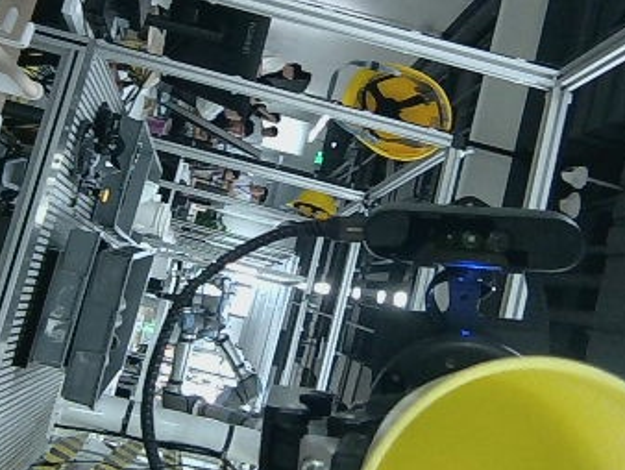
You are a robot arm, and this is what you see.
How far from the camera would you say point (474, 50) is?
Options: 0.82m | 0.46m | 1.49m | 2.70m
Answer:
1.49m
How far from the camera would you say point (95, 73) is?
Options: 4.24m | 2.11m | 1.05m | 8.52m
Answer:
2.11m
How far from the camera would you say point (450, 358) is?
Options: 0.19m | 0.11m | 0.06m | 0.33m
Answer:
0.33m
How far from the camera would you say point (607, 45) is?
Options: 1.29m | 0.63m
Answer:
1.29m
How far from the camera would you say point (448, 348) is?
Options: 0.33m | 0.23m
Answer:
0.33m
